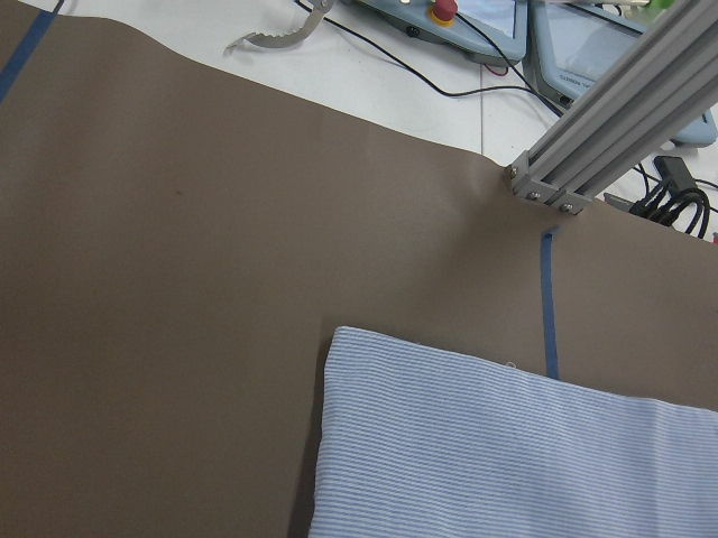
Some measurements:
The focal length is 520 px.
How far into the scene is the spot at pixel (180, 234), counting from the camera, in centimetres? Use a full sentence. The range from the camera to the spot at pixel (180, 234) is 32.2 cm.
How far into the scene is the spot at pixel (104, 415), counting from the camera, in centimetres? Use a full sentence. The range from the camera to the spot at pixel (104, 415) is 26.4 cm.
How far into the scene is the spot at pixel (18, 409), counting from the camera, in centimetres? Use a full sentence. The range from the camera to the spot at pixel (18, 409) is 25.2 cm.
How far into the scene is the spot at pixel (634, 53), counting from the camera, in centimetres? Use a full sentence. The range from the camera to the spot at pixel (634, 53) is 33.4 cm.
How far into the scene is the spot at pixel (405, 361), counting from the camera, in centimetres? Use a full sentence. The range from the camera to the spot at pixel (405, 361) is 33.5 cm.
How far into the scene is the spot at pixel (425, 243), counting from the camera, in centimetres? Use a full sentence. The range from the camera to the spot at pixel (425, 243) is 38.5 cm.
